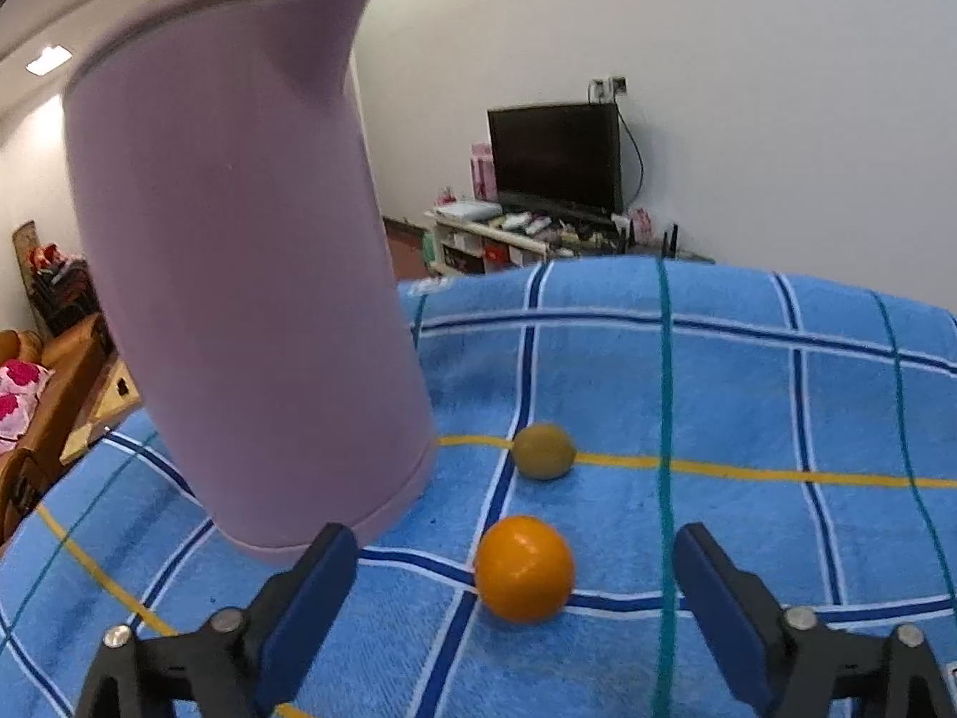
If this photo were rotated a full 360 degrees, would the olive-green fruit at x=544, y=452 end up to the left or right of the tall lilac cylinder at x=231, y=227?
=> Right.
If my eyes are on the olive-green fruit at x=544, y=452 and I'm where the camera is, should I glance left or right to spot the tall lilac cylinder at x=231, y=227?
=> Left.
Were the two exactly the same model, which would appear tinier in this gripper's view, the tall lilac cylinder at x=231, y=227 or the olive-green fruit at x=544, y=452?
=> The olive-green fruit.
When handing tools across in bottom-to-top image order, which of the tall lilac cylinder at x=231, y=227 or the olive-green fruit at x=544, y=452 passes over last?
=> The tall lilac cylinder.
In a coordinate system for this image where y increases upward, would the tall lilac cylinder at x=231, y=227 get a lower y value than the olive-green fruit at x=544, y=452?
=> No.
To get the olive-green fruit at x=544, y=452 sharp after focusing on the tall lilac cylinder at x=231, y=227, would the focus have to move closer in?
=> No.
